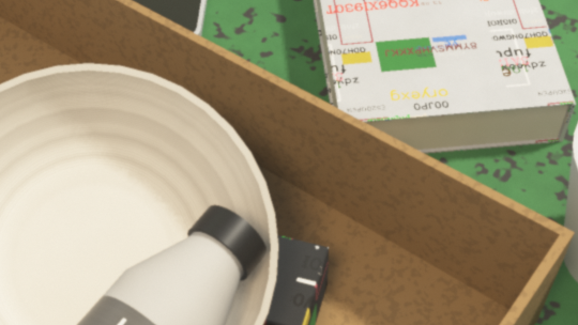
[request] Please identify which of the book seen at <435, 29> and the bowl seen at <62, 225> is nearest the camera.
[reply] the bowl
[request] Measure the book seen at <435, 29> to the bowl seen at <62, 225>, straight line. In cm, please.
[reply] 22.6 centimeters
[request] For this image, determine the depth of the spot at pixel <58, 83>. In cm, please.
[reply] 40.1 centimeters
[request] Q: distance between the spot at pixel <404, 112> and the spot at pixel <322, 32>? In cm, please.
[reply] 9.2 centimeters
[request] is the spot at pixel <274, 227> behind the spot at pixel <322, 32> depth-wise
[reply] no
